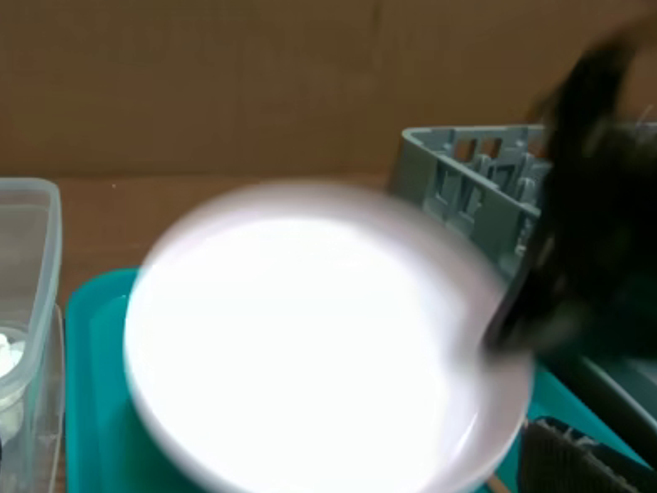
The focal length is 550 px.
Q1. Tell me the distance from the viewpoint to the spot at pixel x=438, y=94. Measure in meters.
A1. 0.677 m.

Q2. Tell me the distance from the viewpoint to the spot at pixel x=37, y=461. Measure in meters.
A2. 0.215 m.

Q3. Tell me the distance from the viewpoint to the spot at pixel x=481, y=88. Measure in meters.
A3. 0.694 m.

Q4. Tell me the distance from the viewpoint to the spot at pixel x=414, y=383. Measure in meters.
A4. 0.268 m.

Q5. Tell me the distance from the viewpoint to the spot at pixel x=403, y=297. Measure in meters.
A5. 0.309 m.

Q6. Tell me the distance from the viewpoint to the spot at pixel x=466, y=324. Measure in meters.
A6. 0.293 m.

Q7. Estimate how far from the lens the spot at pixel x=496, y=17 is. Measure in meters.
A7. 0.654 m.

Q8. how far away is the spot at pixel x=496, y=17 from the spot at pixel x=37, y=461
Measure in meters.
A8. 0.646 m.

